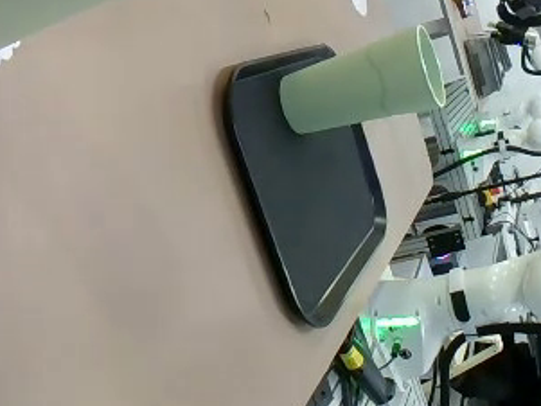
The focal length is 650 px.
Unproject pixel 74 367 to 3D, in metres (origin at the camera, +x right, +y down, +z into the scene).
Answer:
(-0.113, 0.091, 0.352)

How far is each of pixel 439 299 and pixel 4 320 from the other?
35.99 inches

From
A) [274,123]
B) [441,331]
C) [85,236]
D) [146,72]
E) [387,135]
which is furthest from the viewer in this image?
[441,331]

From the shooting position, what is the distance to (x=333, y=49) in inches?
34.03

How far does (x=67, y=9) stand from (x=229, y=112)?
281 millimetres

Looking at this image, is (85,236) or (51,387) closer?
(51,387)

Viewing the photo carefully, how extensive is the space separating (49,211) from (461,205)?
270.8 centimetres

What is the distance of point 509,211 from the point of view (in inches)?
113.28

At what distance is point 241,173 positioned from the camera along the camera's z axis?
573 mm

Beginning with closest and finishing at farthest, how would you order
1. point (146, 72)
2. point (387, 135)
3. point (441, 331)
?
point (146, 72) < point (387, 135) < point (441, 331)

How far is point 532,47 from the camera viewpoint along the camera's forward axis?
237.4 cm

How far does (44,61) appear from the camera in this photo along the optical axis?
0.381 meters

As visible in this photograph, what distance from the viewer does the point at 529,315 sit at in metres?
1.061

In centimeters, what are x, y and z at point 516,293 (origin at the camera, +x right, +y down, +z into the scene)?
(42.1, 15.8, 105.9)

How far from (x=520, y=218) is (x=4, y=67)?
111.62 inches

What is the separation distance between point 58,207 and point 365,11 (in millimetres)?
807

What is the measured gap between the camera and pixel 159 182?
465 mm

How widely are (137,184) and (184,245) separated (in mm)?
61

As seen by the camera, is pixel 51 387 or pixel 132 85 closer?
pixel 51 387

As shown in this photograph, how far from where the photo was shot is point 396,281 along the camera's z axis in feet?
3.930

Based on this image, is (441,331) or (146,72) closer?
(146,72)

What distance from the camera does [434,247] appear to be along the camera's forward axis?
2831 millimetres

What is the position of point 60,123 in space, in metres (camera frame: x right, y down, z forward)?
(-0.131, -0.048, 0.386)
